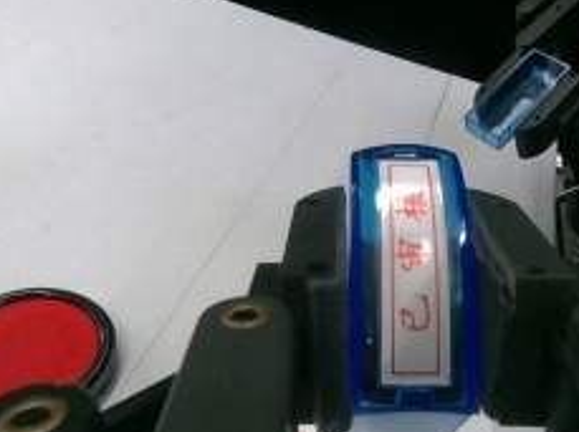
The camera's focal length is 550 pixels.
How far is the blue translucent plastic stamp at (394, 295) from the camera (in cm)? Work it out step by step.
Actual span ≈ 2.0 cm
Edges: (350, 295), (476, 295)
Span in pixels = 476 - 350 = 126 px
Distance = focal length · actual span / span in pixels = 550 · 2.0 / 126 = 8.7 cm
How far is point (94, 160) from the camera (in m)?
0.335
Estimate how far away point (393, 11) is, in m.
0.612
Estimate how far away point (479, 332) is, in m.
0.089
